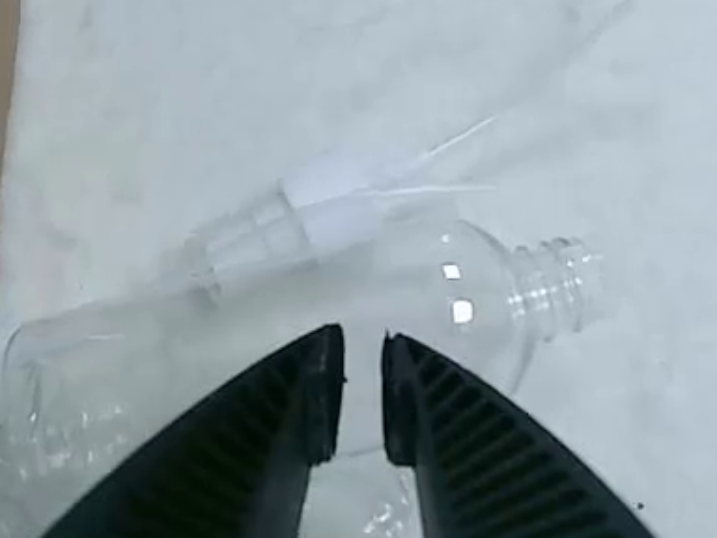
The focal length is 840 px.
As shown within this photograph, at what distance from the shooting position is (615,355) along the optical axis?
0.627 feet

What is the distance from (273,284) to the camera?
0.205 m

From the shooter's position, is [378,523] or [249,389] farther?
[378,523]

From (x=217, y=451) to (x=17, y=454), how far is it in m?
0.098

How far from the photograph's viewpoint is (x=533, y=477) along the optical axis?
10.0cm

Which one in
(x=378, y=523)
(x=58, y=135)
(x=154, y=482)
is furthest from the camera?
(x=58, y=135)

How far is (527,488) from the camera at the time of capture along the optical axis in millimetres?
99

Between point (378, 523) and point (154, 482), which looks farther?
point (378, 523)

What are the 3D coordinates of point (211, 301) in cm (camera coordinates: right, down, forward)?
(-3.5, 0.8, 20.4)

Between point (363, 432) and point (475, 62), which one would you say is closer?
point (363, 432)

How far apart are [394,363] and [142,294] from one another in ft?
0.312

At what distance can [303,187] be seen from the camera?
20.3cm

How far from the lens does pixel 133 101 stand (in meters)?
0.236

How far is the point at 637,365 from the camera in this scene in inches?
7.48

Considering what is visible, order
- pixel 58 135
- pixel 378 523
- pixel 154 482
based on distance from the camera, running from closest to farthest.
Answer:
1. pixel 154 482
2. pixel 378 523
3. pixel 58 135

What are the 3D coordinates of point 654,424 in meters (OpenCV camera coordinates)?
(0.065, 0.034, 0.183)

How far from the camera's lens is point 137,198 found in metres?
0.221

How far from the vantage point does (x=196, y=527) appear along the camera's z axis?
0.093m

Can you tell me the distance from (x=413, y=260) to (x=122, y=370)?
0.237ft

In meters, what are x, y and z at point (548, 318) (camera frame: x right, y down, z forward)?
(0.045, 0.012, 0.196)

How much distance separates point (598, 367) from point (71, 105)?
15.8cm

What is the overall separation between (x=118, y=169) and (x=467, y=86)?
0.319ft

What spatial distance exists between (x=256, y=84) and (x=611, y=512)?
0.570ft
